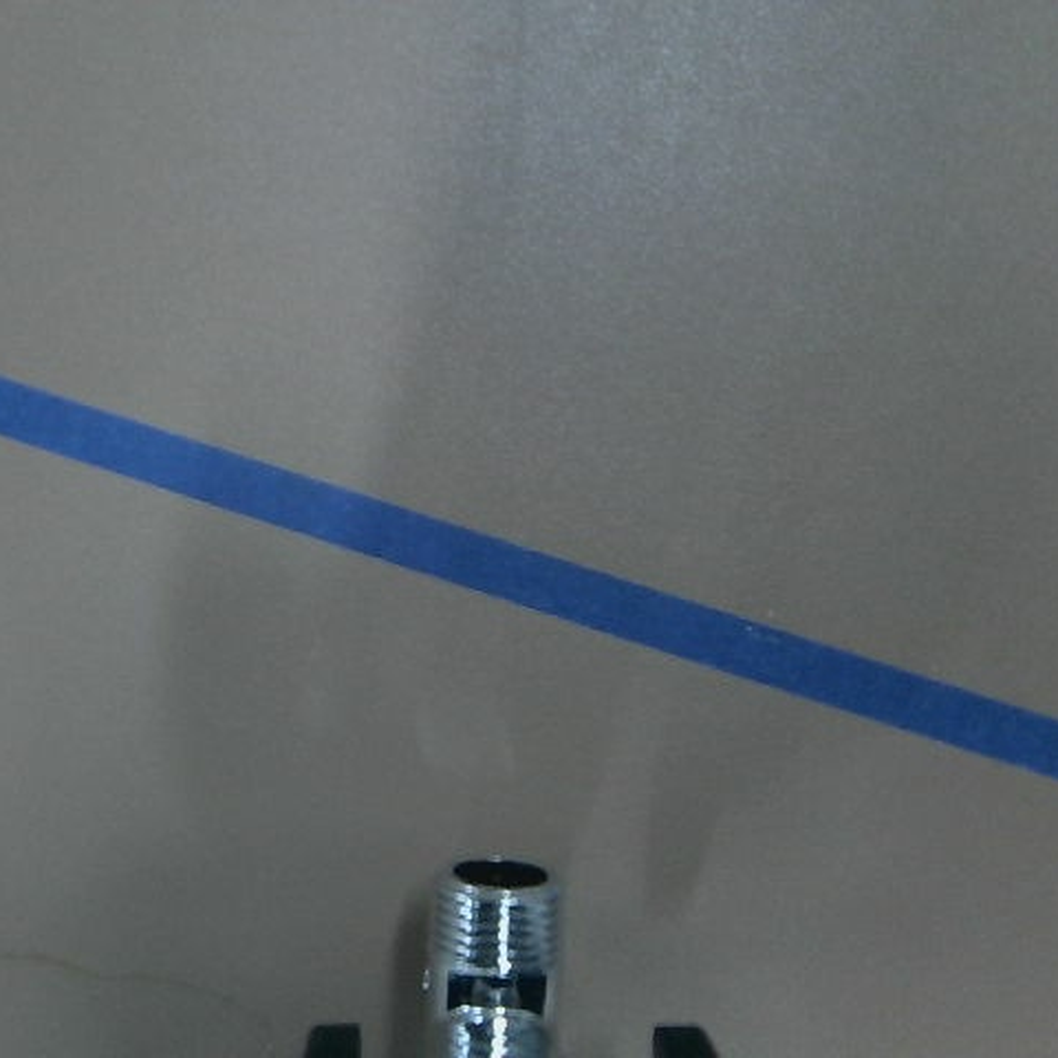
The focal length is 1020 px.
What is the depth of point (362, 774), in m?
0.181
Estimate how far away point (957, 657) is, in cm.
17.7
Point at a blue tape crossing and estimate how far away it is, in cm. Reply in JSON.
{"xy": [247, 486], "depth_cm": 17.9}
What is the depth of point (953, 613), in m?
0.177
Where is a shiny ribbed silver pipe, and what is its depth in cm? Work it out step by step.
Position in the image: (492, 953)
Edges: (429, 956), (557, 960)
Size in pixels = sqrt((557 - 429)**2 + (960 - 956)**2) = 128 px
Physical size ~ 1.9 cm
Depth = focal length * physical size / size in pixels = 1020 * 1.9 / 128 = 15.1 cm
